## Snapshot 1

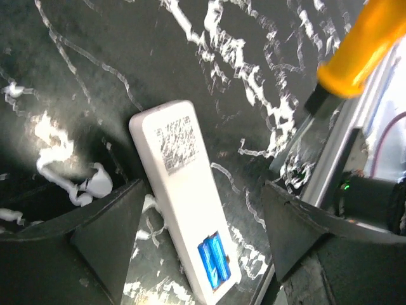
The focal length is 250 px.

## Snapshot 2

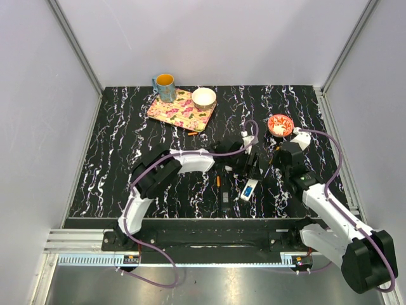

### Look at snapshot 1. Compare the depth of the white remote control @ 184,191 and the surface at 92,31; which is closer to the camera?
surface at 92,31

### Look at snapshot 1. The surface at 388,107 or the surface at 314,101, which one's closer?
surface at 314,101

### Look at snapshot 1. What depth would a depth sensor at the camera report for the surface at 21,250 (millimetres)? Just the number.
50

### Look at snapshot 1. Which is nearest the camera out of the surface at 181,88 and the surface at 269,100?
surface at 181,88

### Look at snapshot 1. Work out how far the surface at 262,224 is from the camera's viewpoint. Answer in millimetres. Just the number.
243

